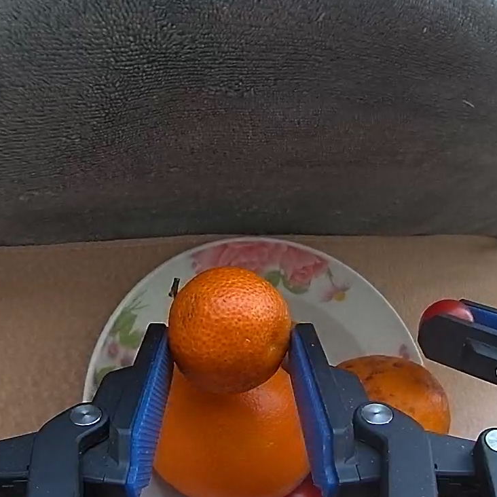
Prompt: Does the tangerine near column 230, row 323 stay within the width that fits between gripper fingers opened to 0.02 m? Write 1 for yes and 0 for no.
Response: 0

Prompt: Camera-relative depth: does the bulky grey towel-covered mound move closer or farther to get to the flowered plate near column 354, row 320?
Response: farther

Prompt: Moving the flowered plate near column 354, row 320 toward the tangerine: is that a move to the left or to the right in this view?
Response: left

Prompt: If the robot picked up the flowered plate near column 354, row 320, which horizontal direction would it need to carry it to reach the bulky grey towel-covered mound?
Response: left

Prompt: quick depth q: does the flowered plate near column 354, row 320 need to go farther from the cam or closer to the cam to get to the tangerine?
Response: closer

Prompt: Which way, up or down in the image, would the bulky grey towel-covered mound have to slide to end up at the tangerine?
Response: down

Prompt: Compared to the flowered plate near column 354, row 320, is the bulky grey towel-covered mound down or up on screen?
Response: up

